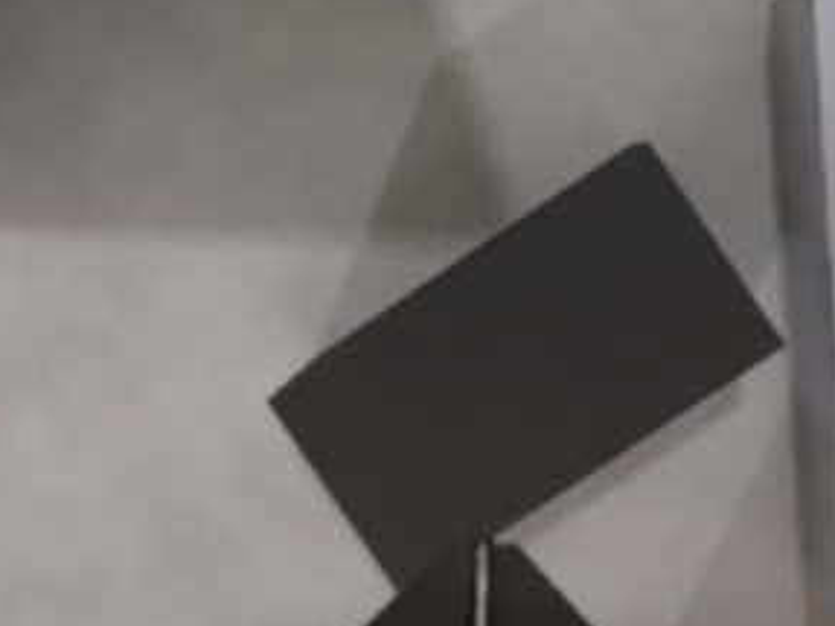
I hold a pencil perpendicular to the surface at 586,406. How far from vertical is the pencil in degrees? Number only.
0
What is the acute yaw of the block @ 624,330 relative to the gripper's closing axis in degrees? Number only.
36
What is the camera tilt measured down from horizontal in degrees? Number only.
80
